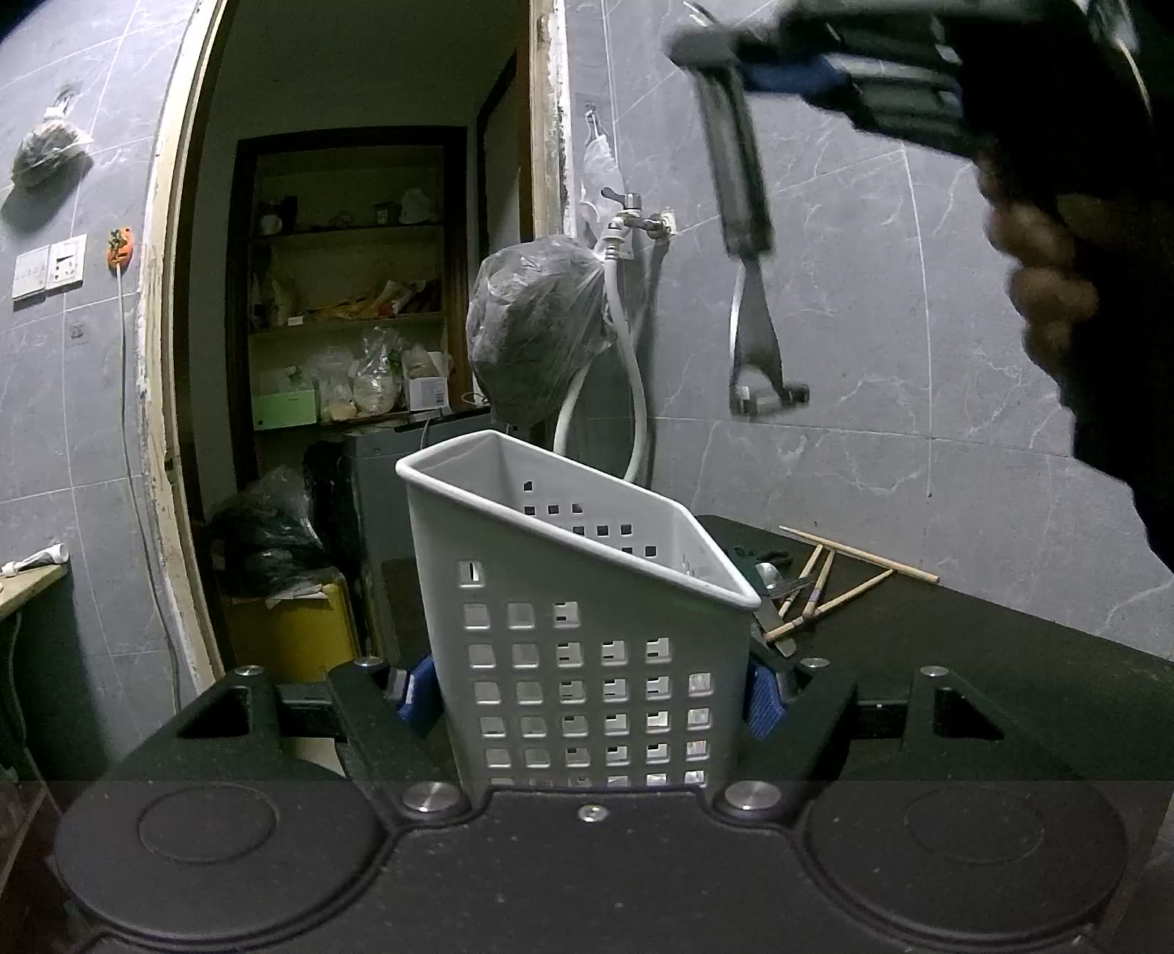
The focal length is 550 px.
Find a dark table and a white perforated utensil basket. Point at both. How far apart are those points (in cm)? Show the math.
Dark table: at (990, 646), depth ≈ 33.4 cm
White perforated utensil basket: at (579, 609), depth ≈ 11.1 cm
Gap across the image ≈ 32.3 cm
Depth gap = 33.4 − 11.1 = 22.3 cm
Total distance = √(gap across the image² + depth gap²) = √(32.3² + 22.3²) = 39.3 cm
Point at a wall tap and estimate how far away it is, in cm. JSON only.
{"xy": [630, 213], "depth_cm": 77.5}
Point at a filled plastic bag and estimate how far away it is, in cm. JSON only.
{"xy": [535, 330], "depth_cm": 74.9}
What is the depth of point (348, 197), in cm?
180.0
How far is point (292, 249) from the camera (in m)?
1.727
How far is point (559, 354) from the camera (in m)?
0.800
